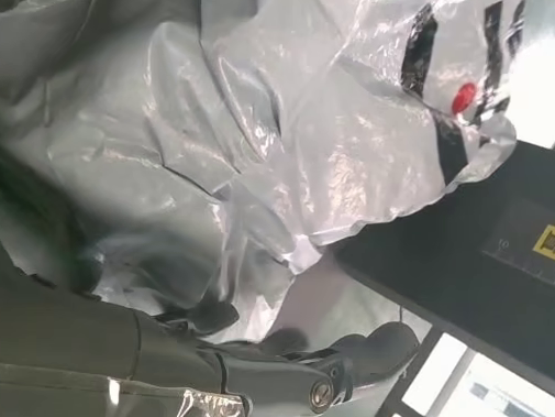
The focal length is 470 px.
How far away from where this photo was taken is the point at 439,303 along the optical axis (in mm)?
305

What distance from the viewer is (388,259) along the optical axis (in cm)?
33.6

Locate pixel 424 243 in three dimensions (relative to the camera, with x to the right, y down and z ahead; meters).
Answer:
(0.103, 0.025, 0.328)

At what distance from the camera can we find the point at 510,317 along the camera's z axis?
281mm

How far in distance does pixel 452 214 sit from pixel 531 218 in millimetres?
50

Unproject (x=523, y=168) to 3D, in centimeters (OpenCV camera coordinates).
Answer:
(16.9, -2.7, 32.0)

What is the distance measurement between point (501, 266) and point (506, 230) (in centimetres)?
2.6

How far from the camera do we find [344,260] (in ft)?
1.163

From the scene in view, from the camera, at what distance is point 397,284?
32.5cm

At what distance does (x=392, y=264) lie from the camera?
0.332 metres

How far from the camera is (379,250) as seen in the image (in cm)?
34.1

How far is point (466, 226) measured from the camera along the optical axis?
12.57 inches

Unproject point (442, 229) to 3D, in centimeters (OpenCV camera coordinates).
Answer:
(11.5, 1.5, 32.7)

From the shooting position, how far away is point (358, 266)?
34.5 cm
